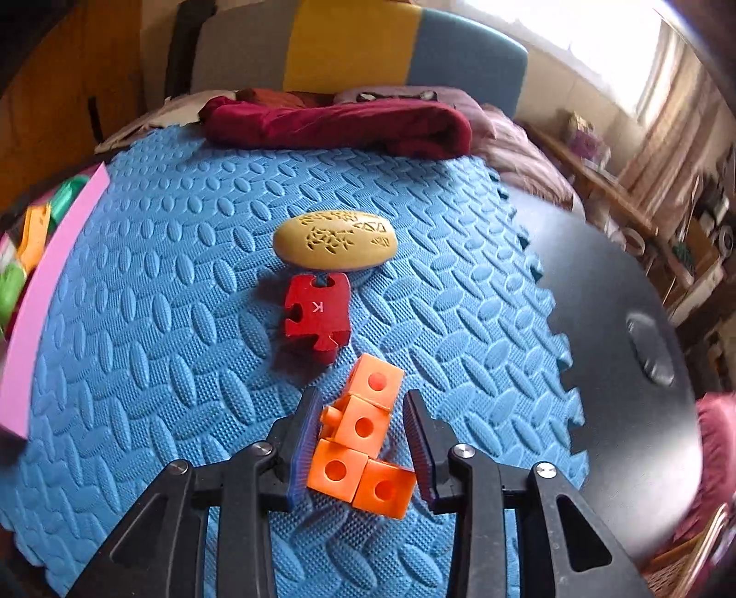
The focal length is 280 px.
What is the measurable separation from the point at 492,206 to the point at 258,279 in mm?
247

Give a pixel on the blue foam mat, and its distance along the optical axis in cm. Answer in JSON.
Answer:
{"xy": [184, 322], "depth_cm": 13.6}

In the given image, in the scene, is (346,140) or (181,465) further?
(346,140)

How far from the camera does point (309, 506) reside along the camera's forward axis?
0.100m

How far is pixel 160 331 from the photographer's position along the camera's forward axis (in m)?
0.130

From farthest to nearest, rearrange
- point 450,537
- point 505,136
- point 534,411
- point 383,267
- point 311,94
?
point 311,94 > point 505,136 > point 383,267 > point 534,411 > point 450,537

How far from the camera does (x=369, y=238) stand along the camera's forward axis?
158 mm

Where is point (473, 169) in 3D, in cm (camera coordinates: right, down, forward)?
(14.7, -19.9, 31.4)

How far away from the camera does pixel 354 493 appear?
0.091 m

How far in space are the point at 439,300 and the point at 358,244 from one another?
0.061 m

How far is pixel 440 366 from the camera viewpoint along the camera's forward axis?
0.487 feet

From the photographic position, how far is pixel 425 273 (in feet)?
0.601

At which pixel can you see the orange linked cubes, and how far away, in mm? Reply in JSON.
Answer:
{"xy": [364, 442], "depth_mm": 99}

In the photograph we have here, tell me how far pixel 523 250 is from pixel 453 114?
16.0cm

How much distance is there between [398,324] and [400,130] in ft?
0.729

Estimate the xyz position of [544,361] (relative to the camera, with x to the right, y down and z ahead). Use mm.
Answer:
(125, 28, 162)

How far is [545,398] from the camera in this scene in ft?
0.482

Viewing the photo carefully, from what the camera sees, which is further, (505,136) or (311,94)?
(311,94)

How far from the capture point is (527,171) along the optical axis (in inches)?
15.47
